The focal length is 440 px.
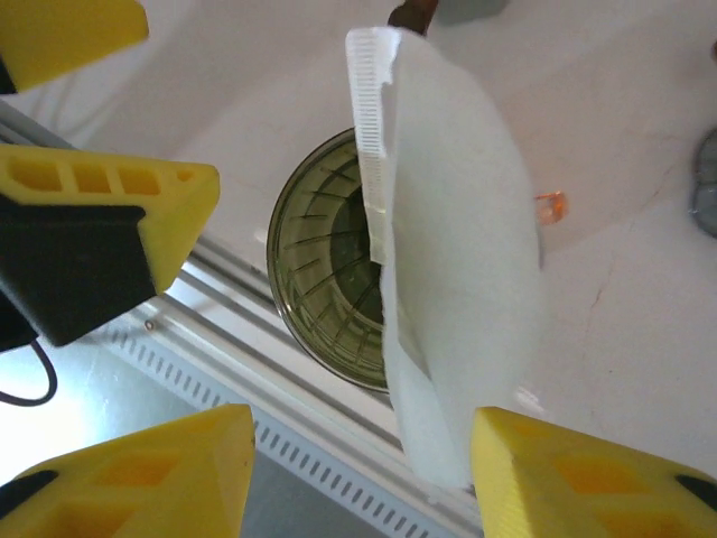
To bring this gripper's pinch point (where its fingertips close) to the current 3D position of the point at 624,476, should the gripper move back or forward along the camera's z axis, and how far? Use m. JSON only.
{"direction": "back", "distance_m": 0.029}

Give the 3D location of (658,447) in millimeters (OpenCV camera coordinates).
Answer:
(216, 128, 311)

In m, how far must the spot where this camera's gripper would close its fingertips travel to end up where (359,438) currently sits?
0.304

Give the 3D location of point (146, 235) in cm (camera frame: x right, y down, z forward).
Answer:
(-5.4, -0.9, 11.3)

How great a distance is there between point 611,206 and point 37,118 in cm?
48.4

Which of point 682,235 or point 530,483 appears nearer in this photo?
point 530,483

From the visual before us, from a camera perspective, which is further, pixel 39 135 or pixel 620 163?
pixel 39 135

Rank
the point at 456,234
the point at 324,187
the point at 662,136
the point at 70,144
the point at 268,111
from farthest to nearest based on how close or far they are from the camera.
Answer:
1. the point at 70,144
2. the point at 268,111
3. the point at 662,136
4. the point at 324,187
5. the point at 456,234

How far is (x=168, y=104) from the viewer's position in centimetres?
36.1

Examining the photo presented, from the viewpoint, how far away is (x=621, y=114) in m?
0.278

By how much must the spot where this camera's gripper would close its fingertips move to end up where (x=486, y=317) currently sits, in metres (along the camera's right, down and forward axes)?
(0.041, -0.018, 0.049)

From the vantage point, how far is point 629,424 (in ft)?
1.029

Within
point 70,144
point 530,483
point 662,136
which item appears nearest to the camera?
point 530,483

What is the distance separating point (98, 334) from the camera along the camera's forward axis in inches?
17.14

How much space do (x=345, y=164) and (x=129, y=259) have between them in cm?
9.1

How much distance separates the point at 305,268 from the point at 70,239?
3.95 inches

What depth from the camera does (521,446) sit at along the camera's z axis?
7.2 cm

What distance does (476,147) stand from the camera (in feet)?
0.425

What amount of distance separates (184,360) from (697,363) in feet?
1.341

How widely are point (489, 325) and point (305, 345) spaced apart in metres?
0.078

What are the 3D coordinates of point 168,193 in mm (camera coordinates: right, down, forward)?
(-53, -21, 123)

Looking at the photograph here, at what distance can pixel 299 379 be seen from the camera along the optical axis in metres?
0.382

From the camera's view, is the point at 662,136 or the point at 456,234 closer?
the point at 456,234

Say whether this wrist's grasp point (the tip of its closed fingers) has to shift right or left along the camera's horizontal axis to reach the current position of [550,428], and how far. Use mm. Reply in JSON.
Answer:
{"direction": "right", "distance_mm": 33}

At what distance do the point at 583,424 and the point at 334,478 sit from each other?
21.2 cm

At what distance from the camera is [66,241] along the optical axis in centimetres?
10.1

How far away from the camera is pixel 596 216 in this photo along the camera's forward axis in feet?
0.961
